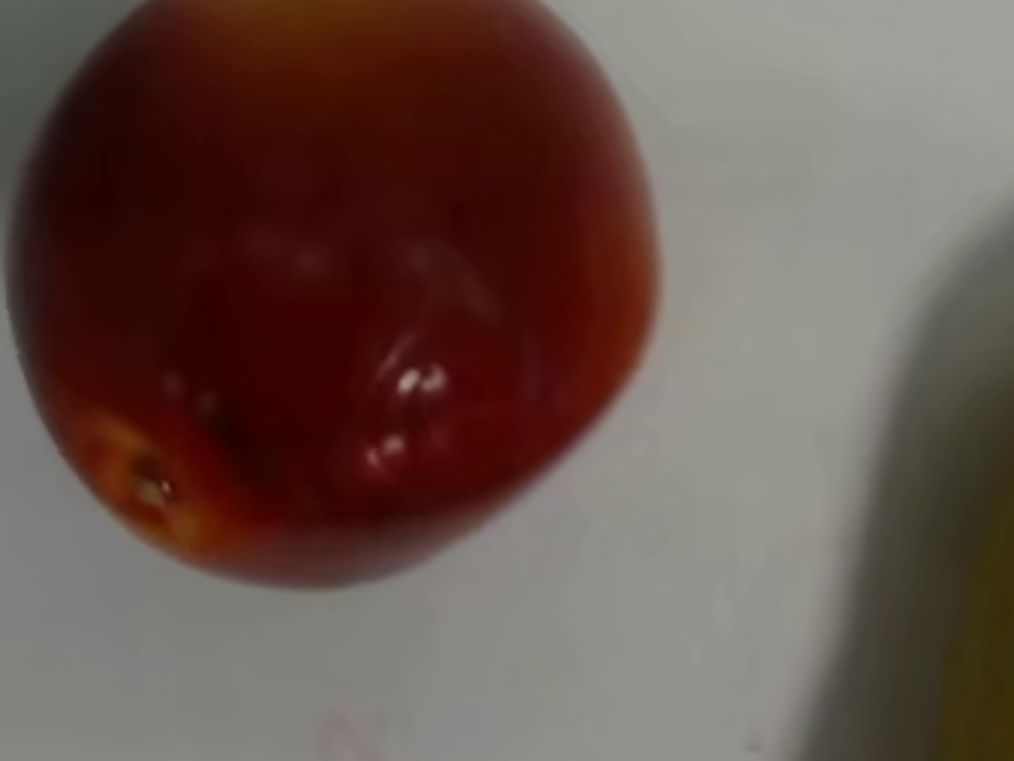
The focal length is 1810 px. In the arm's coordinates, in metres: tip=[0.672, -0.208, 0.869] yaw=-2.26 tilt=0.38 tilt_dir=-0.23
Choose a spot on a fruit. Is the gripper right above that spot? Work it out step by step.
Fruit: pixel (332, 260)
Spot straight below the gripper: (416, 405)
Offset right in the picture ≈ -0.009 m
Offset up in the picture ≈ 0.014 m
Picture right, in the arm's axes = (cos(yaw), sin(yaw)) = (cos(-2.26), sin(-2.26)) = (-0.636, -0.772)
Picture up, in the arm's axes = (-sin(yaw), cos(yaw)) = (0.772, -0.636)
Move = offset right * picture right + offset up * picture up = -0.009 * (-0.636, -0.772) + 0.014 * (0.772, -0.636) = (0.017, -0.002) m
New position = tip + move = (0.672, -0.208) + (0.017, -0.002) = (0.689, -0.210) m
Distance to move = sqrt(0.017^2 + (-0.002)^2) = 0.017 m
Lined up (within 0.02 m)? 0.017 < 0.02, so yes
